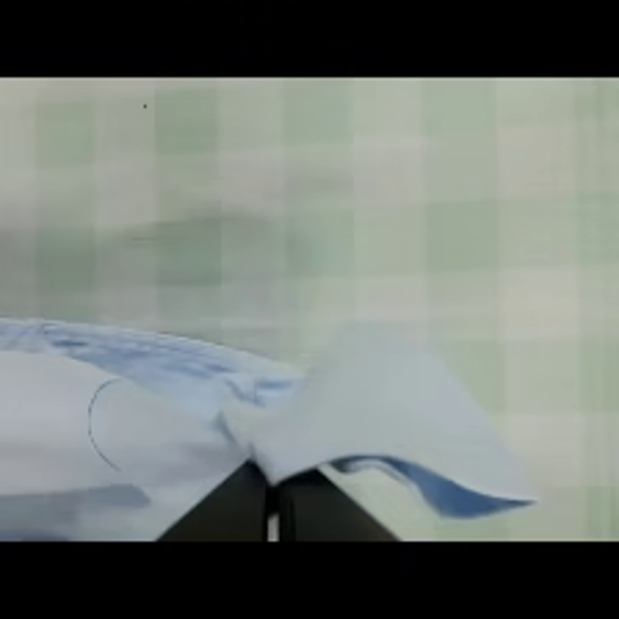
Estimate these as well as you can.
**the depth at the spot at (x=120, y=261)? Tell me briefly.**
About 37.8 cm from the camera.

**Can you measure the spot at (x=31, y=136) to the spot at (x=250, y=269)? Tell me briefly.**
They're about 16.0 cm apart.

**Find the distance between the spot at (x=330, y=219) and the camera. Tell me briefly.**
The depth is 35.6 cm.

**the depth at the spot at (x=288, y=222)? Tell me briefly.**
I'd say 36.0 cm.

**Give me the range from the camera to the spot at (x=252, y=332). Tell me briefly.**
I'd say 36.5 cm.

